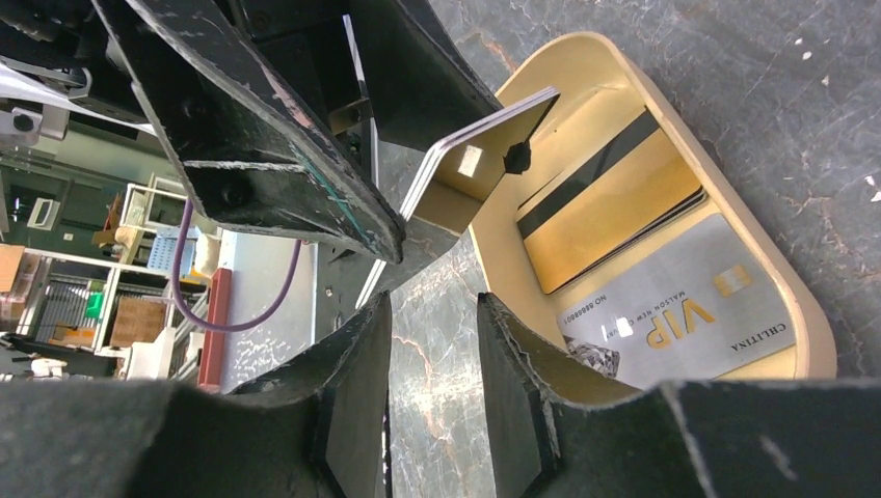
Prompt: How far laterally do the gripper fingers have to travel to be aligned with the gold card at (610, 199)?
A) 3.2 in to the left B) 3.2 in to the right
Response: B)

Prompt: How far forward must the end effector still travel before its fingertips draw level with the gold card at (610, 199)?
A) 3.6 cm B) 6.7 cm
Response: B)

